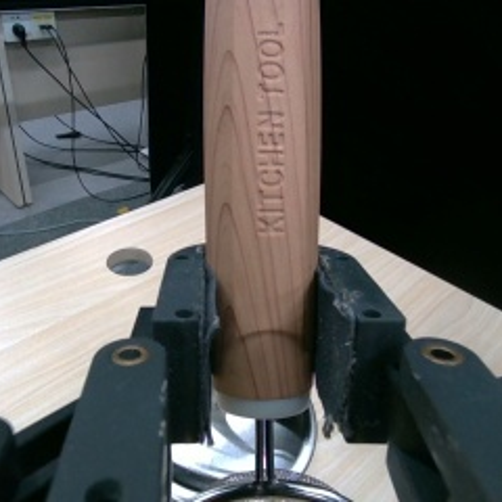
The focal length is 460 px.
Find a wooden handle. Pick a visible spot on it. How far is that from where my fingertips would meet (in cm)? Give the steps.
Where the fingertips would meet: at (260, 281), depth ≈ 11.4 cm
Wooden handle: at (262, 32), depth ≈ 8.7 cm
Forward = object depth - fingertip depth = 8.7 - 11.4 = -2.7 cm
Right of the fingertips ≈ -0.2 cm
Down from the fingertips ≈ -4.9 cm
Distance = sqrt(forward^2 + right^2 + down^2) = sqrt((-2.7)^2 + (-0.2)^2 + (-4.9)^2) = 5.6 cm
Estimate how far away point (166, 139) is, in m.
1.462
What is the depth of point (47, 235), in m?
1.608
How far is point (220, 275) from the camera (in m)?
0.094
